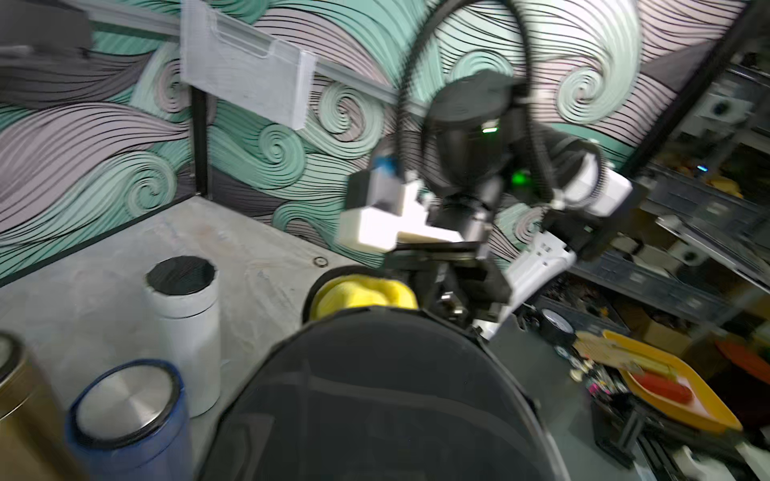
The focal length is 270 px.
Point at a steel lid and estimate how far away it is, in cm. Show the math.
Pixel: (129, 398)
Edges: (108, 375), (141, 429)
Size in pixels = sqrt((141 - 108)^2 + (429 - 375)^2) = 63 px
Real size: about 4.6 cm
Depth = focal length * real size / size in pixels = 270 * 4.6 / 63 = 19.7 cm
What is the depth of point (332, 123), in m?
0.686
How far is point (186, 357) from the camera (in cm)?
30.9
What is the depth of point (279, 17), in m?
0.596
